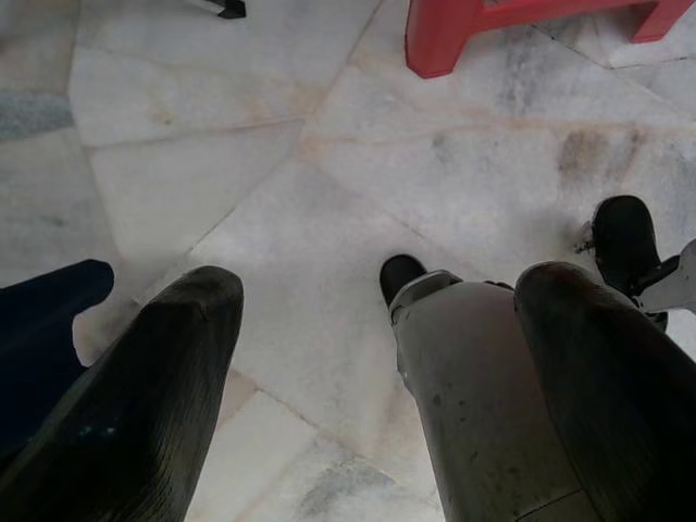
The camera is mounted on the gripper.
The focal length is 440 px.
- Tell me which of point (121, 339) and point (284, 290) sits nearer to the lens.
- Point (121, 339) is in front.
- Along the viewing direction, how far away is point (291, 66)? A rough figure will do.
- 61 cm, roughly.
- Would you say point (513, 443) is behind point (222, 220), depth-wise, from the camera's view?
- No.
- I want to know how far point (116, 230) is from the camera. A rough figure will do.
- I'd say 64 cm.
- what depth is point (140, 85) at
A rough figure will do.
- Point (140, 85) sits about 63 cm away.
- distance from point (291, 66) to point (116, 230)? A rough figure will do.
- About 34 cm.
